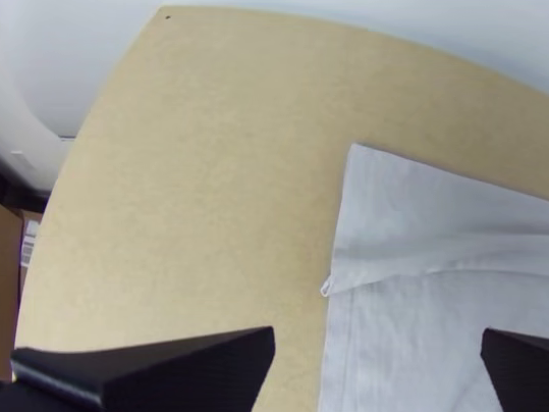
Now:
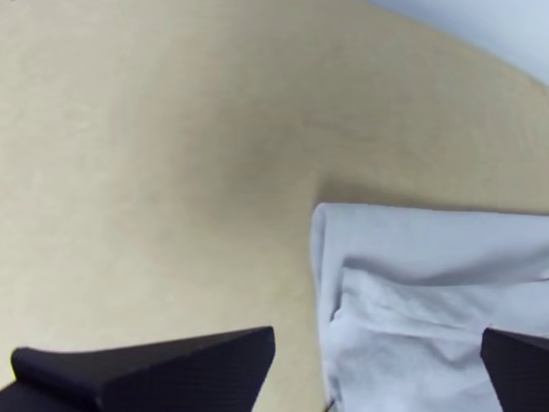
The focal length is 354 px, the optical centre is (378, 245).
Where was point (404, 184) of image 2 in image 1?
[426, 154]
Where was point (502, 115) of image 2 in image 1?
[527, 126]
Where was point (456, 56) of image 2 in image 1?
[487, 82]
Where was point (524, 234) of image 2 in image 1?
[539, 214]
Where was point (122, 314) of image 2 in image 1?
[214, 188]
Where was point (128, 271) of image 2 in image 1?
[226, 166]
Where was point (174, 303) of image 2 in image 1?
[249, 188]
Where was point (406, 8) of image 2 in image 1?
[450, 49]
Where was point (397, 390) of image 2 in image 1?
[395, 293]
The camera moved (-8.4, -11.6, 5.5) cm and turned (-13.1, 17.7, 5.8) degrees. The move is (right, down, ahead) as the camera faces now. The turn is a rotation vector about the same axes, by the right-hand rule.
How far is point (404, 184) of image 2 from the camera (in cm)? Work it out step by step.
Same point in image 1: (426, 154)
Lens distortion: small
Without the rotation = (426, 154) rotated by (13.1, -17.7, -5.8) degrees = (300, 59)
Parallax in y = 59 - 184 = -125 px
Pixels from centre = 59 - 245 = -186 px
Depth = (focal length × move down - pixels from centre × move ahead) / parallax = (354 × (-11.6) - (-186) × 5.5) / (-125) = (-4106.4 - (-1023)) / (-125) = -3083.4 / (-125) = 24.7 cm
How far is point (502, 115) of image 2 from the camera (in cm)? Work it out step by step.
Same point in image 1: (527, 126)
Lens distortion: too large to triangulate
Estimated depth ≈ 32.9 cm
